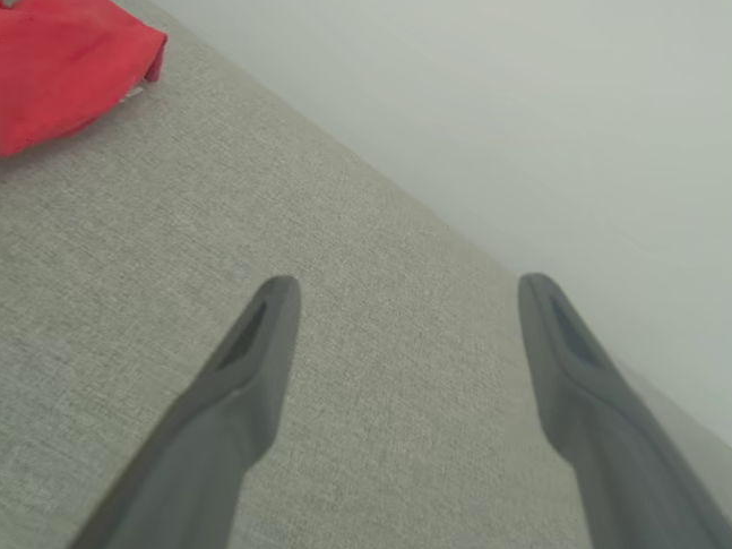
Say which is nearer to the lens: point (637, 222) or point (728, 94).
That would be point (728, 94).
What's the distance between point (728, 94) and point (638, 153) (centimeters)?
Around 10.5 cm, point to point.
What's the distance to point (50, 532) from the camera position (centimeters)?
It's about 17.5 cm away.
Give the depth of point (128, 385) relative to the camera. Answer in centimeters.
21.3 cm or so.
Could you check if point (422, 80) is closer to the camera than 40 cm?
no
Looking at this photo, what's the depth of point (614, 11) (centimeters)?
Point (614, 11) sits about 50.9 cm away.
